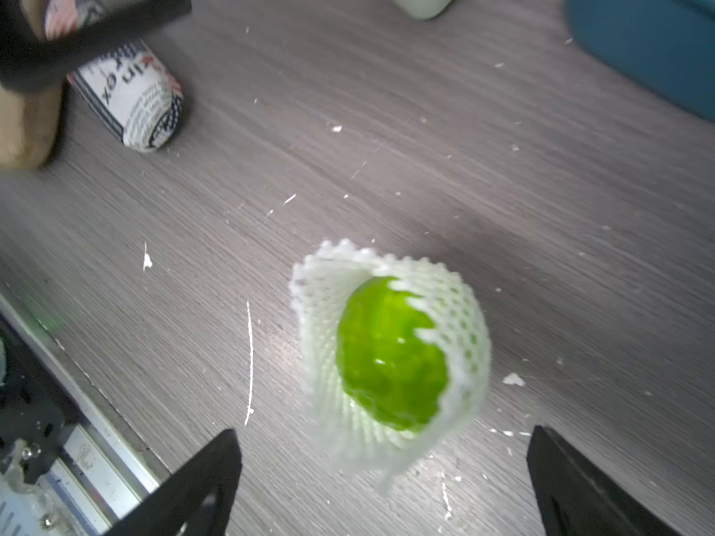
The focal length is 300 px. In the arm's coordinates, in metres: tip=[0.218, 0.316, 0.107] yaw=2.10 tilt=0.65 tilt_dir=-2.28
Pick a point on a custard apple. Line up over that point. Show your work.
Custard apple: at (390, 353)
Where the gripper would land: (430, 382)
Error right in the picture: about -0.006 m
Error up in the picture: about 0.024 m
Picture right, in the arm's axes = (cos(yaw), sin(yaw)) = (cos(2.10), sin(2.10)) = (-0.505, 0.863)
Picture up, in the arm's axes = (-sin(yaw), cos(yaw)) = (-0.863, -0.505)
Move = error right * picture right + error up * picture up = -0.006 * (-0.505, 0.863) + 0.024 * (-0.863, -0.505) = (-0.018, -0.017) m
New position = tip + move = (0.218, 0.316) + (-0.018, -0.017) = (0.200, 0.299) m
Length of the move = sqrt((-0.018)^2 + (-0.017)^2) = 0.025 m
Lined up before moving (within 0.02 m)? 0.025 >= 0.02, so no
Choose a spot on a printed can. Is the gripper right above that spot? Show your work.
Printed can: at (131, 106)
Where the gripper would land: (430, 382)
Error right in the picture: about -0.196 m
Error up in the picture: about 0.169 m
Picture right, in the arm's axes = (cos(yaw), sin(yaw)) = (cos(2.10), sin(2.10)) = (-0.505, 0.863)
Picture up, in the arm's axes = (-sin(yaw), cos(yaw)) = (-0.863, -0.505)
Move = error right * picture right + error up * picture up = -0.196 * (-0.505, 0.863) + 0.169 * (-0.863, -0.505) = (-0.047, -0.254) m
New position = tip + move = (0.218, 0.316) + (-0.047, -0.254) = (0.171, 0.062) m
Length of the move = sqrt((-0.047)^2 + (-0.254)^2) = 0.258 m
Lined up (within 0.02 m)? 0.258 >= 0.02, so no
